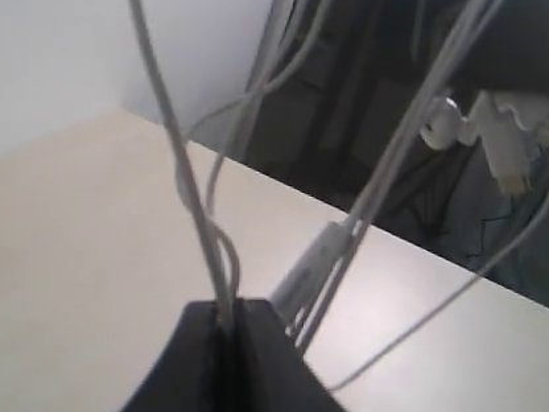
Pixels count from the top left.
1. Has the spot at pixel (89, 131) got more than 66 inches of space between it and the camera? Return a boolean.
false
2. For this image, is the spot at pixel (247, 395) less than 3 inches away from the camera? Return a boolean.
false
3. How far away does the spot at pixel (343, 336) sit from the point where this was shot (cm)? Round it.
The depth is 68 centimetres.
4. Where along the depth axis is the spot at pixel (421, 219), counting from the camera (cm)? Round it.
Roughly 252 centimetres.
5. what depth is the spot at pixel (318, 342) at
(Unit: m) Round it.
It's about 0.66 metres away.
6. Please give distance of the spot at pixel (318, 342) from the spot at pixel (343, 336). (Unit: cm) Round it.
My estimate is 3 centimetres.
